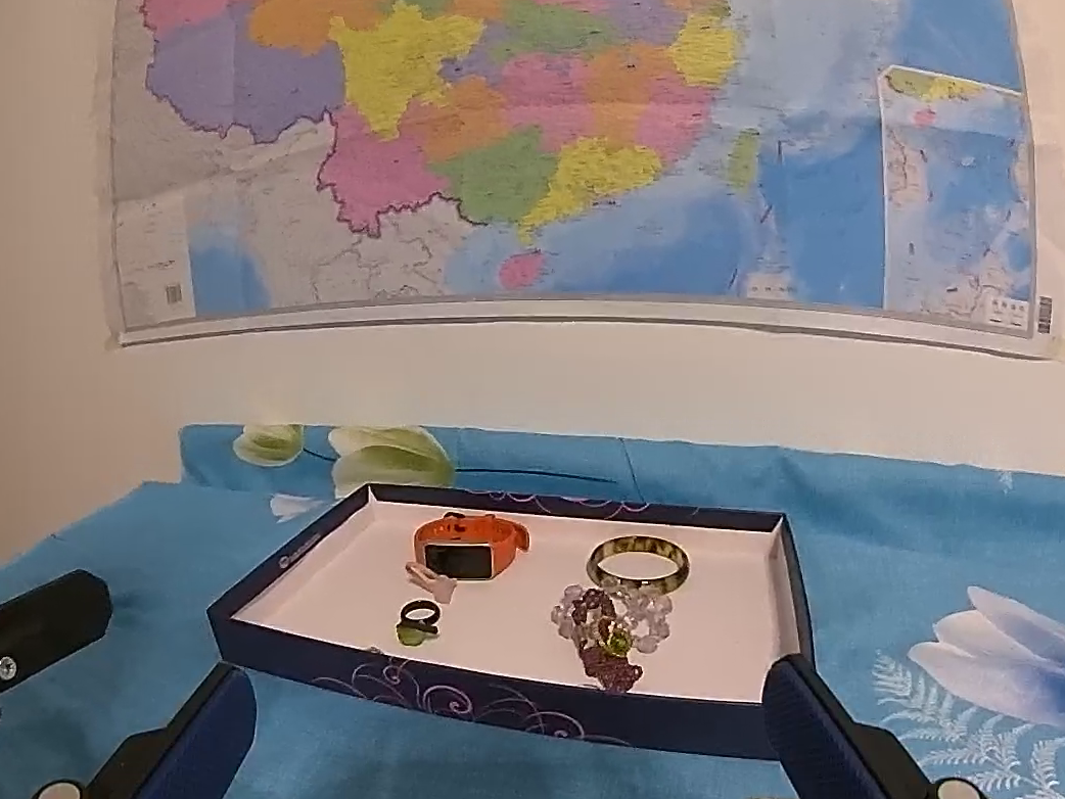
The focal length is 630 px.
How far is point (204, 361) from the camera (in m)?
0.60
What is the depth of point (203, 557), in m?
0.42
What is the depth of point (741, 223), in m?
0.40
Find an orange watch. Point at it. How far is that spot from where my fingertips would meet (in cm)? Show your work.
Where the fingertips would meet: at (511, 665), depth ≈ 12.9 cm
Orange watch: at (459, 545), depth ≈ 37.1 cm
Forward = object depth - fingertip depth = 37.1 - 12.9 = 24.2 cm
Right of the fingertips ≈ -2.9 cm
Down from the fingertips ≈ -0.6 cm
Straight-line distance = √(forward² + right² + down²) = √(24.2² + (-2.9)² + (-0.6)²) = 24.4 cm
